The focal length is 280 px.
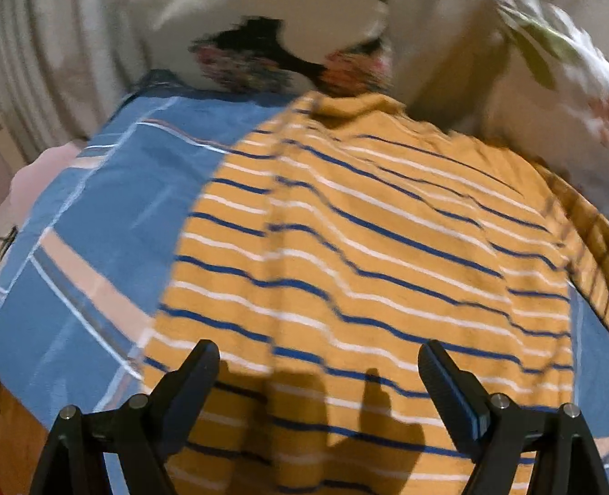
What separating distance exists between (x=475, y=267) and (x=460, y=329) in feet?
0.195

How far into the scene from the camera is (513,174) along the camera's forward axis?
27.7 cm

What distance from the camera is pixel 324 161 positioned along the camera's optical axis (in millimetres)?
224

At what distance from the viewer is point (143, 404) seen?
0.065 metres

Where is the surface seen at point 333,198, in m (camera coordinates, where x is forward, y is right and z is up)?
(0.219, 0.022, 0.039)

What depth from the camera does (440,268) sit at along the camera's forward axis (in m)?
0.210

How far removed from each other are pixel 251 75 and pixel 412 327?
35.2 centimetres

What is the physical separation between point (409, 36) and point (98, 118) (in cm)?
51.7

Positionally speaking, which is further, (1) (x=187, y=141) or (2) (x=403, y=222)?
(1) (x=187, y=141)

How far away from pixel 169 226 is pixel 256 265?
3.98 inches

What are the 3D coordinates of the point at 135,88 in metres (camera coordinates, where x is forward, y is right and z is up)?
(0.379, -0.310, 0.292)

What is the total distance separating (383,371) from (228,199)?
7.10 inches

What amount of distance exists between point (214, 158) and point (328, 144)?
0.417 feet

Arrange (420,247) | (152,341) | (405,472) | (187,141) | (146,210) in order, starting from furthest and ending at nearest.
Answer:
1. (187,141)
2. (146,210)
3. (420,247)
4. (152,341)
5. (405,472)

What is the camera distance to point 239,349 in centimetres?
16.4

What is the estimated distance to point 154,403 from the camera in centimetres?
6.6

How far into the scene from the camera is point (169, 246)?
0.744 feet

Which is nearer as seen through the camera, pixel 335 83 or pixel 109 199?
pixel 109 199

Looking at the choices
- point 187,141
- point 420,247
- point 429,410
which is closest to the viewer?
point 429,410

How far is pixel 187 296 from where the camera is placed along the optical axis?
0.567 feet

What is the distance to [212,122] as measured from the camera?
1.044ft

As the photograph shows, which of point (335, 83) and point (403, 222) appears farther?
point (335, 83)

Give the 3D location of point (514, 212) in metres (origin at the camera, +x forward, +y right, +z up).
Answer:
(0.241, 0.227, 0.042)
